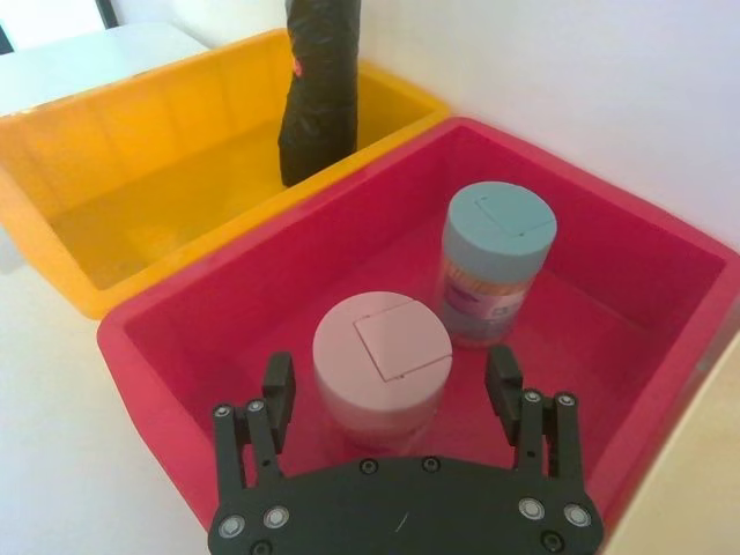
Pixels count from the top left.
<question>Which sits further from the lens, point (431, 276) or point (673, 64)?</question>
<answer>point (431, 276)</answer>
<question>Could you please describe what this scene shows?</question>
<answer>A black two-fingered gripper is positioned over a red bin that holds two lidded containers, one with a pink lid and one with a blue-grey lid. Beside it is a yellow bin with a dark, wrapped-looking object standing in it. The bins rest on a pale surface next to a white wall.</answer>
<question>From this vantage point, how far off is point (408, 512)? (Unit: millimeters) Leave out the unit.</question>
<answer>104</answer>
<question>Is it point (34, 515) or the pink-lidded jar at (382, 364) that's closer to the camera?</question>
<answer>pink-lidded jar at (382, 364)</answer>
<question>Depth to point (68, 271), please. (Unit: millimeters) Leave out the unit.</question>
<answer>195</answer>
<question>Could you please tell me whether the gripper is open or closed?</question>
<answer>It is open.</answer>
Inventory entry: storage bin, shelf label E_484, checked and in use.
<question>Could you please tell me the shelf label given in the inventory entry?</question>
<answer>E_484</answer>
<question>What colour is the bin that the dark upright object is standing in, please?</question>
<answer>Yellow-orange.</answer>
